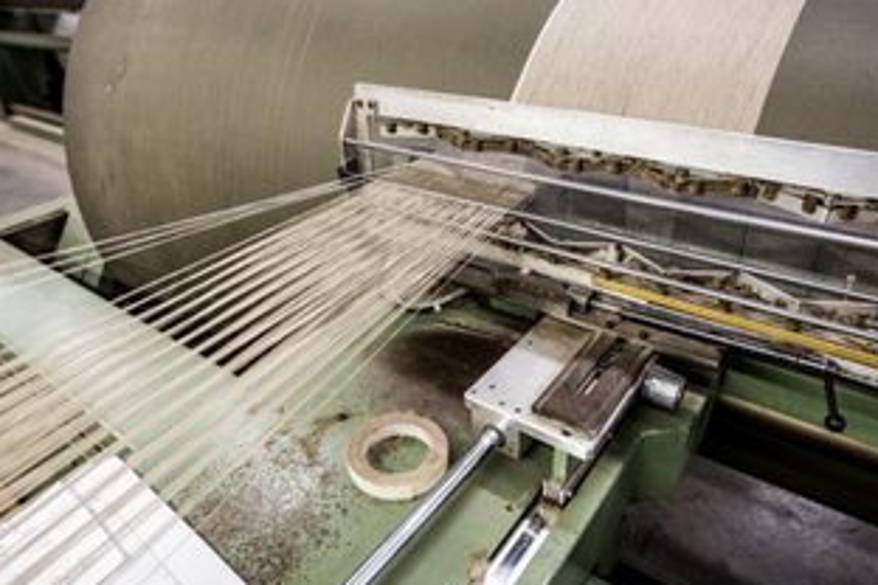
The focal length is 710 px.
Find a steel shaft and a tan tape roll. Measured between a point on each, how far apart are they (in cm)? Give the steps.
Steel shaft: pixel (372, 569), depth ≈ 79.7 cm
Tan tape roll: pixel (398, 479), depth ≈ 97.2 cm
Difference across the image ≈ 5.6 cm
Depth difference = 97.2 - 79.7 = 17.5 cm
Distance = √(difference across the image² + depth difference²) = √(5.6² + 17.5²) = 18.4 cm
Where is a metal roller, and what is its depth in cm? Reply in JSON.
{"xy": [280, 43], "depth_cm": 151.9}
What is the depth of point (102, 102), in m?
1.792
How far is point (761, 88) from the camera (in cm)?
108.5
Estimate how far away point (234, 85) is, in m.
1.566
